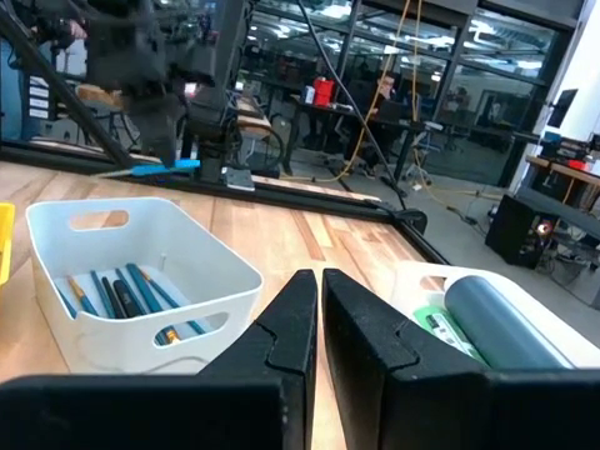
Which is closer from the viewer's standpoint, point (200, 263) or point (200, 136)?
point (200, 263)

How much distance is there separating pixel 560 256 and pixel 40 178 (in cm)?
325.5

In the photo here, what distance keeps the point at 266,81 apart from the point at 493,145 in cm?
228.8

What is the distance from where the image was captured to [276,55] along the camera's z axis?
3.38 meters

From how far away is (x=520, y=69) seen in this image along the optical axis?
12.778 ft

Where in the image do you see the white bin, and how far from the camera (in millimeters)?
(160, 270), 435 millimeters

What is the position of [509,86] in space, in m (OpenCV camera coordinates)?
(2.007, -1.325, 3.918)

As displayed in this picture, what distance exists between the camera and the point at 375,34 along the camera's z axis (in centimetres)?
347.6

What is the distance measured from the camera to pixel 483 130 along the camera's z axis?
3.96m

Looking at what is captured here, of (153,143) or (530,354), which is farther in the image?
(153,143)

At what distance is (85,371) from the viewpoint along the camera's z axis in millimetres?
273

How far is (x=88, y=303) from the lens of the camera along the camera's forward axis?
0.37 meters

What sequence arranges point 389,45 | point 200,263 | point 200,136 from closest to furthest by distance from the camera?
1. point 200,263
2. point 200,136
3. point 389,45

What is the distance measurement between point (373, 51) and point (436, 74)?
2.129 feet

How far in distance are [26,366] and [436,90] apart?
13.016 feet

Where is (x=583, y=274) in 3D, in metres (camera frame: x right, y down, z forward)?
(2.020, 0.353, 2.917)

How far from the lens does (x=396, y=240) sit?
2.417ft

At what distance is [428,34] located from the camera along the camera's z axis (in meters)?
3.59

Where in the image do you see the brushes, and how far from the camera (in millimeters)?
[121, 294], 381 millimeters
